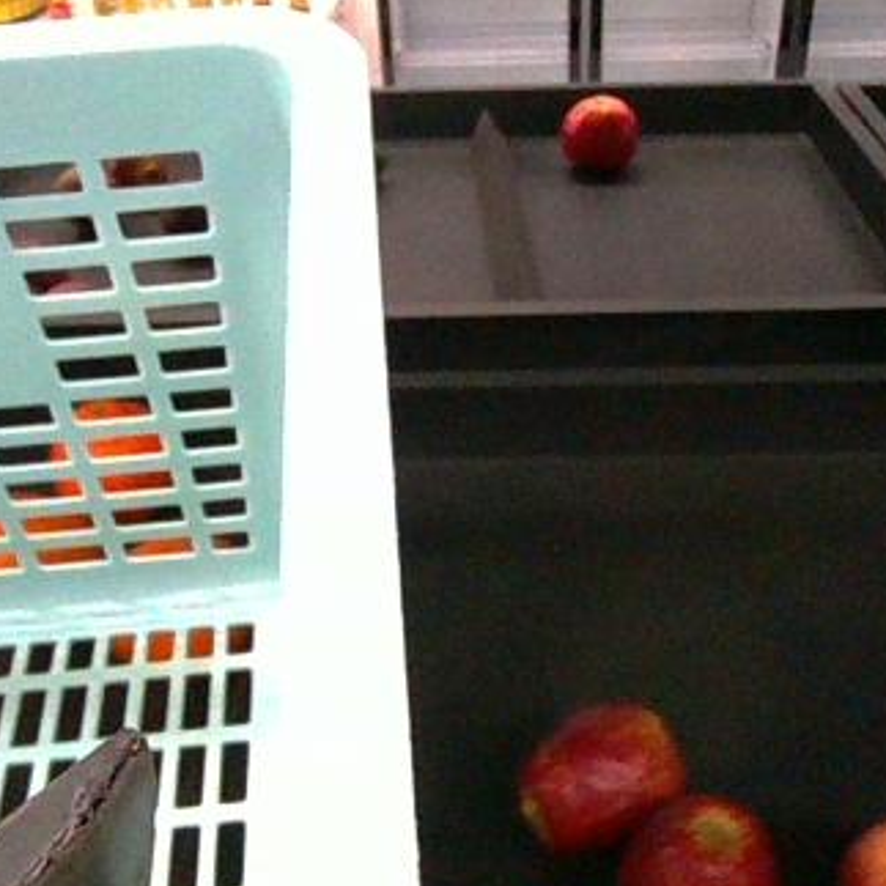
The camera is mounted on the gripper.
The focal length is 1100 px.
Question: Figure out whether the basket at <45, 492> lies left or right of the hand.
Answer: Left

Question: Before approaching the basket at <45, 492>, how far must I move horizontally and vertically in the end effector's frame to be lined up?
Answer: Left by 0.164 m and down by 0.100 m

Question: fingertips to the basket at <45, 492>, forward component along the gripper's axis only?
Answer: 0.245 m

